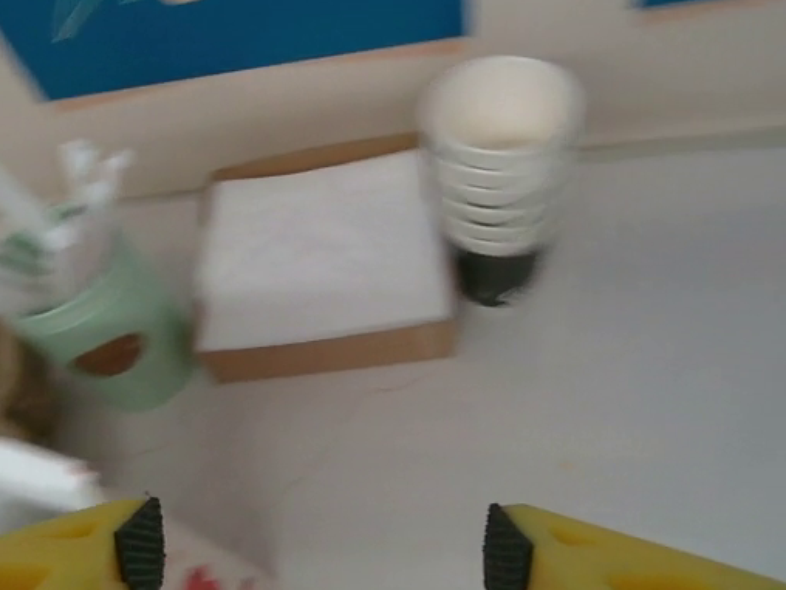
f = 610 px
To center on the cardboard box at (427, 341), the arm must translate right.
In the gripper's forward direction, the gap from the tips to the cardboard box at (427, 341) measures 35 cm.
